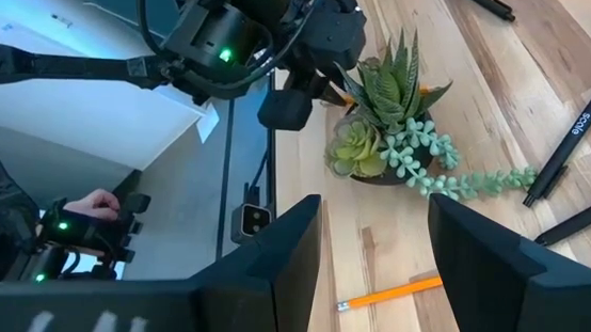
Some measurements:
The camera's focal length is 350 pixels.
**Question:** If the hand keeps moving straight where it points, how far until the fingertips are level with the plant seen at [353, 157]? No need to be exact.
**Answer:** 19 cm

**Question:** the pencil relative to the jaws, all three axes please
No need to be exact.
**Answer:** 6 cm right; 16 cm down; 14 cm forward

**Question:** Determine whether the gripper is lined up with the plant seen at [353, 157] to a tolerance of 3 cm. Yes or no?
**Answer:** no

**Question:** Relative to the gripper, how far over to the left or right is the pen seen at [549, 175]? No need to be exact.
**Answer:** 14 cm right

**Question:** If we only count the gripper's forward direction, how far is the pen seen at [549, 175] from the fingertips? No need to be exact.
**Answer:** 14 cm

